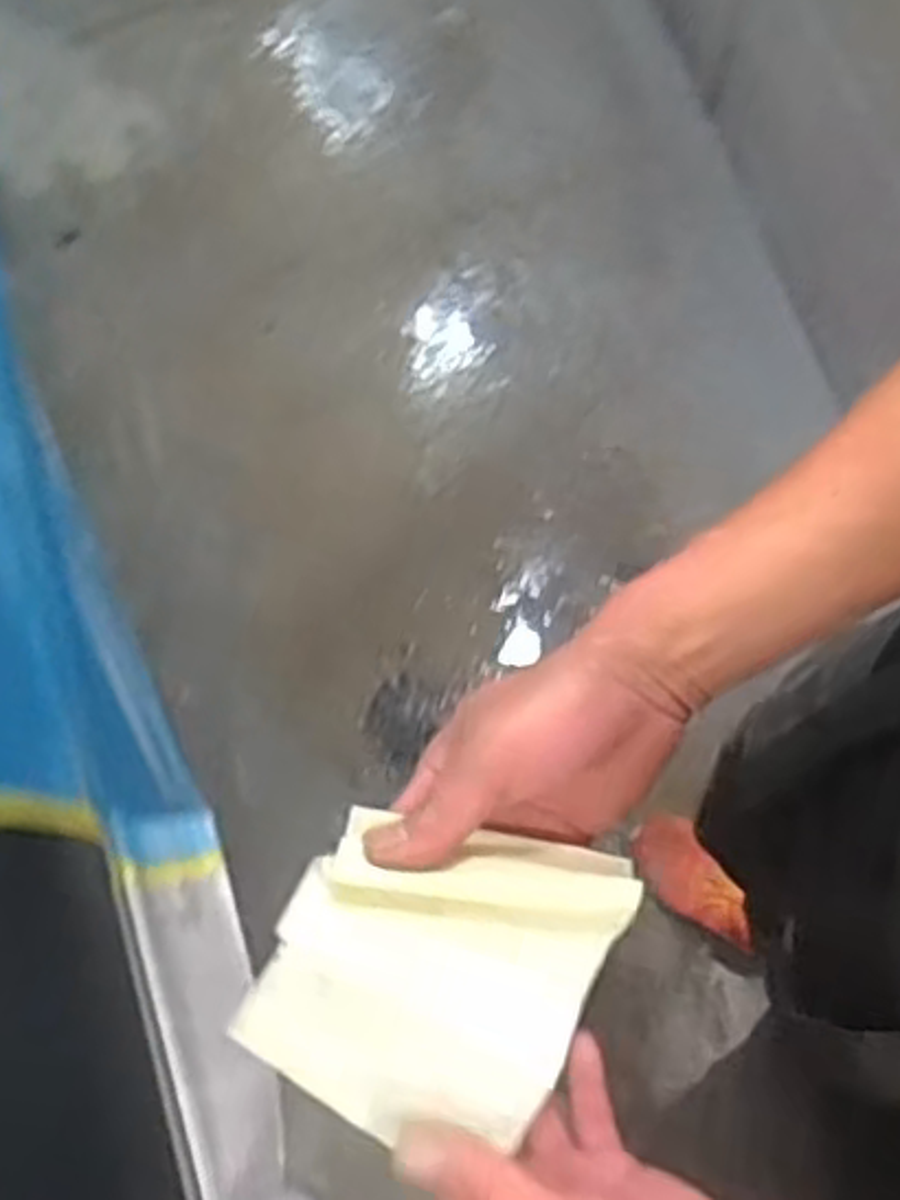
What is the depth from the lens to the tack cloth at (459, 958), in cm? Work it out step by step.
Edges: (531, 837), (385, 1148)
Real size parallel to the image plane ≈ 13.7 cm
Size in the image = √((531 − 385)² + (1148 − 837)²) = 344 px
Focal length ≈ 1230 px
Depth = focal length × real size ÷ size in the image = 1230 × 13.7 ÷ 344 = 49.0 cm
